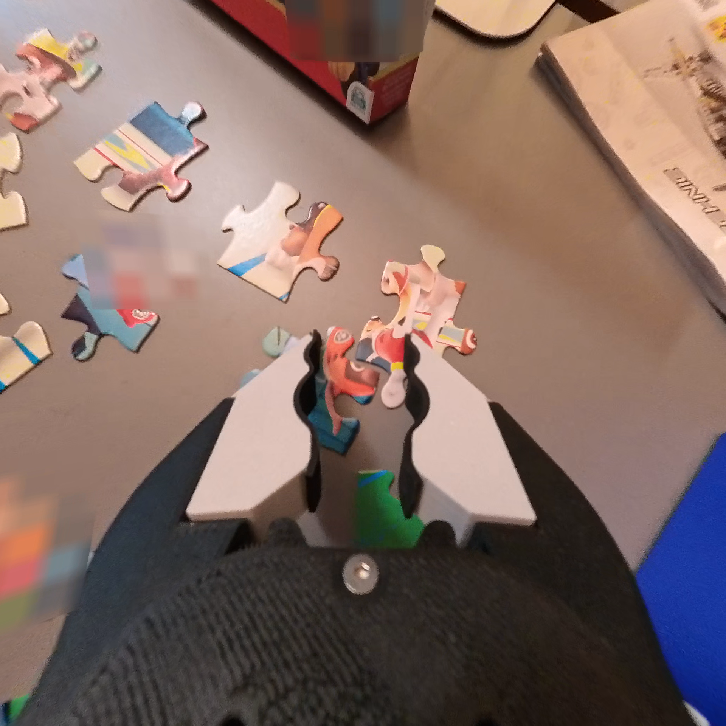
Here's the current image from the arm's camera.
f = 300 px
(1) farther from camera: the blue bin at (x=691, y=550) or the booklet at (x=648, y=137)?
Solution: booklet
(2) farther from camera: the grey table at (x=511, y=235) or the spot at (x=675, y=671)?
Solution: grey table at (x=511, y=235)
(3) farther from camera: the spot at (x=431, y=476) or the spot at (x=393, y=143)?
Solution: spot at (x=393, y=143)
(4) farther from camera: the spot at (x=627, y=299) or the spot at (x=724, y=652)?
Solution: spot at (x=627, y=299)
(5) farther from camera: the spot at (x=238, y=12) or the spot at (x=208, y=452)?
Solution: spot at (x=238, y=12)
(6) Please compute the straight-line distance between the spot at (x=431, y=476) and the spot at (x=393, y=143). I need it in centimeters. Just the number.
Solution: 18.7
